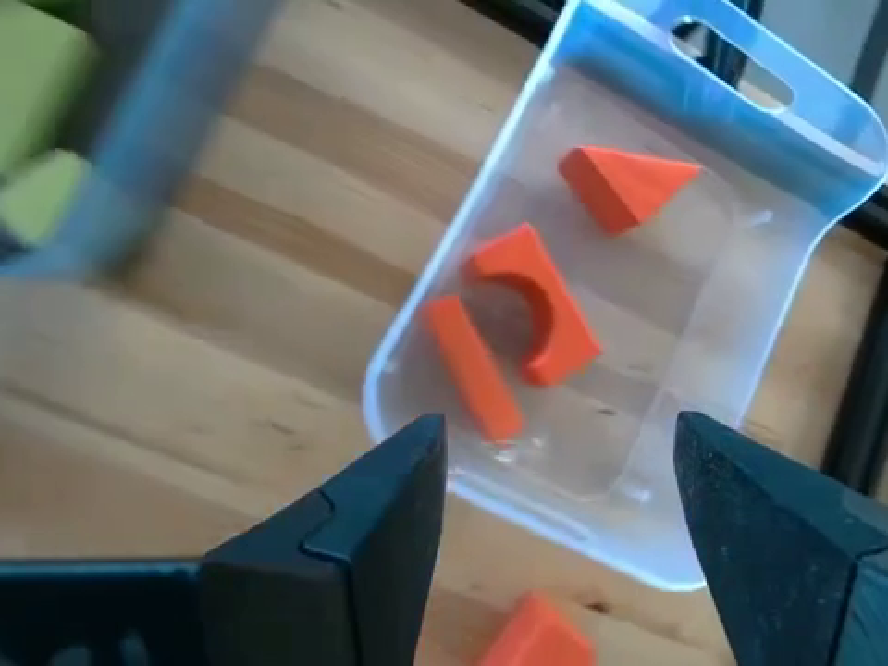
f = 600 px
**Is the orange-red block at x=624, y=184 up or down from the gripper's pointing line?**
up

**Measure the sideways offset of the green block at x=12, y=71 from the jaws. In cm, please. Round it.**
18 left

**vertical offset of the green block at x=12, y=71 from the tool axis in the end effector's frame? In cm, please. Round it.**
7 up

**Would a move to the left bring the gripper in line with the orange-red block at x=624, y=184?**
no

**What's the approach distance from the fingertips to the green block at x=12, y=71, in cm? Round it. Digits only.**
13

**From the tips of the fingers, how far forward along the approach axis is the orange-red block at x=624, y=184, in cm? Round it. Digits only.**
16

